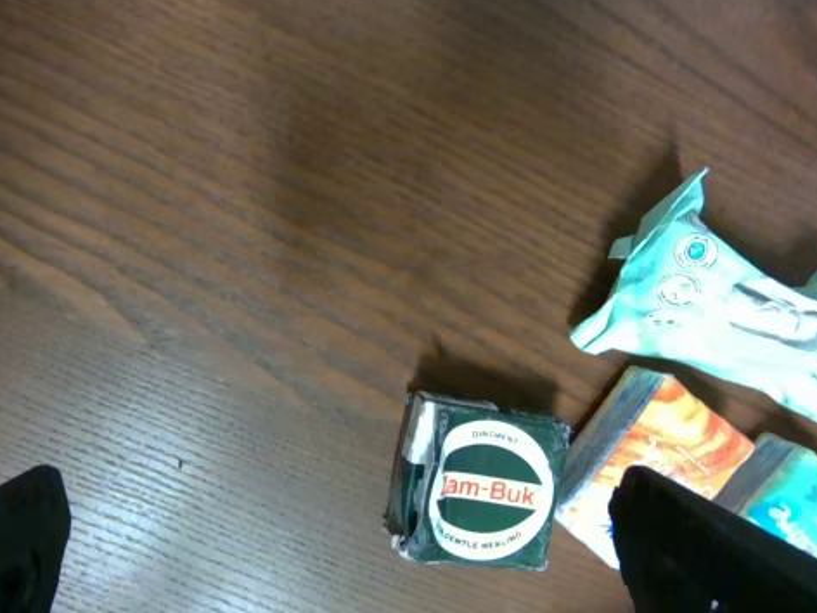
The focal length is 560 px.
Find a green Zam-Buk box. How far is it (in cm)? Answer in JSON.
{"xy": [478, 466], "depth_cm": 21.6}
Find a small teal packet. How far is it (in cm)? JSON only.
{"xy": [698, 310], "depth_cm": 21.2}
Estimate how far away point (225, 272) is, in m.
0.233
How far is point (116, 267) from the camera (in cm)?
23.0
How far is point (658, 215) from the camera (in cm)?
22.2
